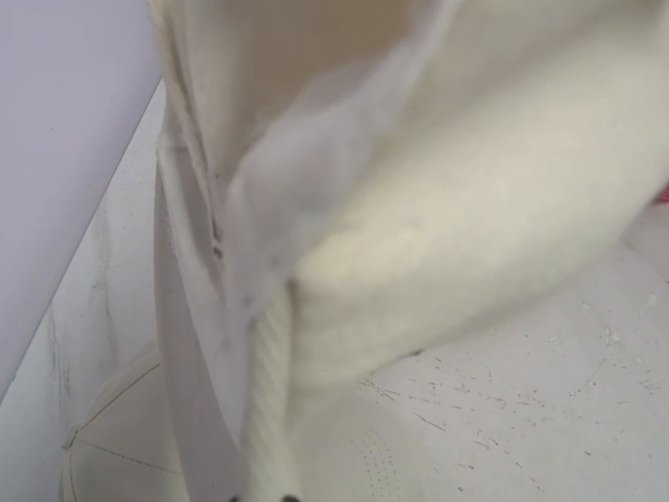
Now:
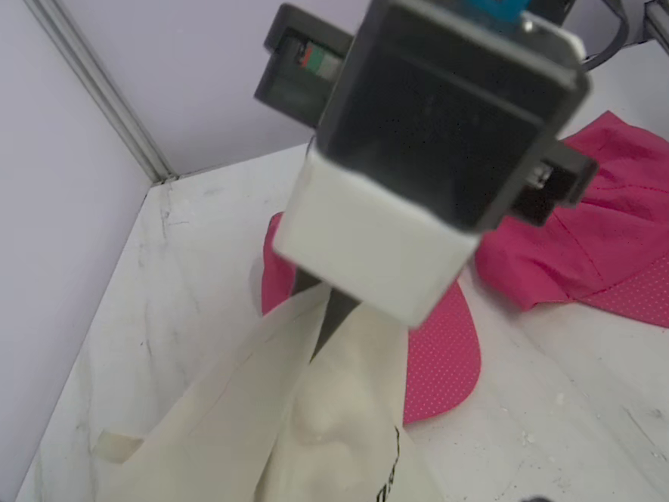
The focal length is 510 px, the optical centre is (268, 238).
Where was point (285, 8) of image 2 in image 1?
moved
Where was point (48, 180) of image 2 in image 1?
[69, 17]
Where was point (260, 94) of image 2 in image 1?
moved
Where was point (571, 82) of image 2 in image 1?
moved
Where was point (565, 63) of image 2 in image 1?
moved
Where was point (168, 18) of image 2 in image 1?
out of view
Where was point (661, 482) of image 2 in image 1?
out of view
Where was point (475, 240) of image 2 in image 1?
moved
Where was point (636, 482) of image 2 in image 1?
out of view
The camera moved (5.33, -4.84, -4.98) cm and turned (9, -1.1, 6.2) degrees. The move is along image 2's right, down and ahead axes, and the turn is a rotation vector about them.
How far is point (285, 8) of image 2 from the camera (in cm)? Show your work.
Match in image 1: it moved, so can't triangulate
Estimated depth ≈ 15.5 cm
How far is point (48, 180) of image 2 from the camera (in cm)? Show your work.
Match in image 1: (69, 17)
Lens distortion: small, but non-square pixels can throw off triangulation
Estimated depth ≈ 69.0 cm
